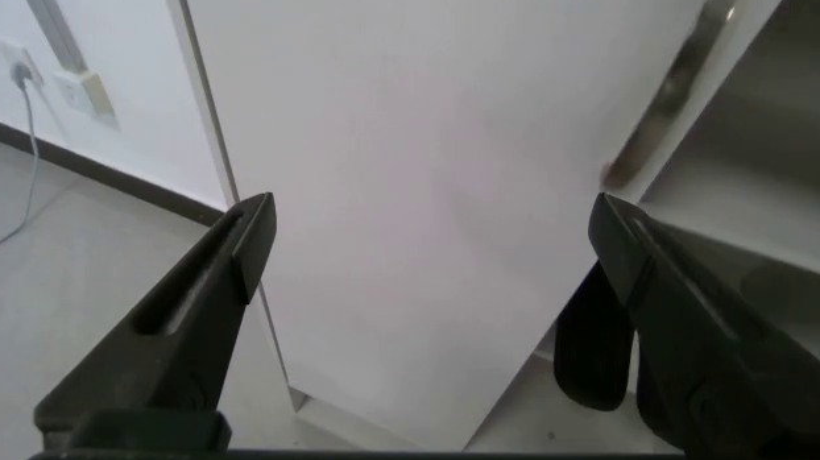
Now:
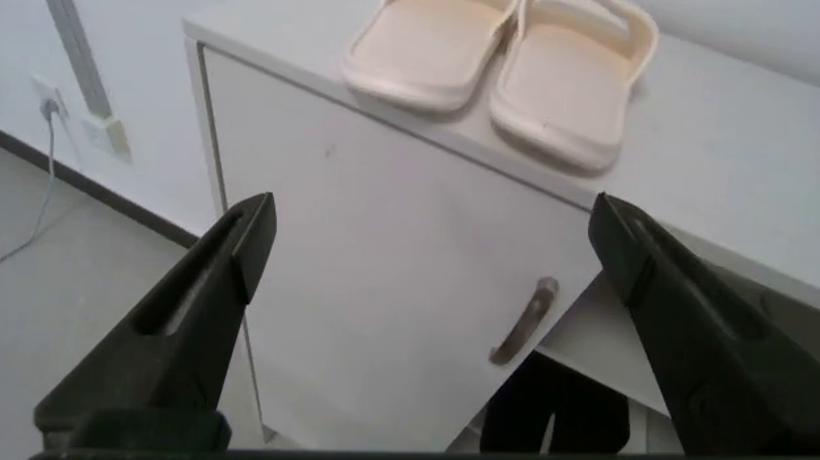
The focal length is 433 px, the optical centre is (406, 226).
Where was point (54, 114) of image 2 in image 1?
[27, 80]
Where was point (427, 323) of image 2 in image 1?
[501, 145]
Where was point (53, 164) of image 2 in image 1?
[36, 143]
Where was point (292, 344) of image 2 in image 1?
[312, 250]
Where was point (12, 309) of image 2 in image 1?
[7, 297]
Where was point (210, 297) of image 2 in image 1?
on the gripper
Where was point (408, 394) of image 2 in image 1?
[471, 287]
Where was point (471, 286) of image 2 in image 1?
[575, 41]
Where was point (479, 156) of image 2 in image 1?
out of view
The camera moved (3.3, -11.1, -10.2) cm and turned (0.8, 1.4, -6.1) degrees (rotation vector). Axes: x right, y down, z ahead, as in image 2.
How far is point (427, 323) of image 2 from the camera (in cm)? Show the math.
In image 1: (501, 145)
Lens distortion: small
Without the rotation = (501, 145) rotated by (-0.8, -1.4, 6.1) degrees = (497, 162)
Parallax in y = 162 - 323 = -161 px
Pixels from centre = 162 - 226 = -64 px
Depth = (focal length · move down - pixels from centre · move ahead) / parallax = (433 · (-11.1) - (-64) · (-10.2)) / (-161) = (-4806.3 - 652.8) / (-161) = -5459.1 / (-161) = 33.9 cm
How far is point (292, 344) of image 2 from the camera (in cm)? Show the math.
In image 1: (312, 250)
Lens distortion: small
Without the rotation = (312, 250) rotated by (-0.8, -1.4, 6.1) degrees = (298, 245)
Parallax in y = 245 - 344 = -99 px
Pixels from centre = 245 - 226 = 19 px
Depth = (focal length · move down - pixels from centre · move ahead) / parallax = (433 · (-11.1) - 19 · (-10.2)) / (-99) = (-4806.3 - (-193.8)) / (-99) = -4612.5 / (-99) = 46.6 cm
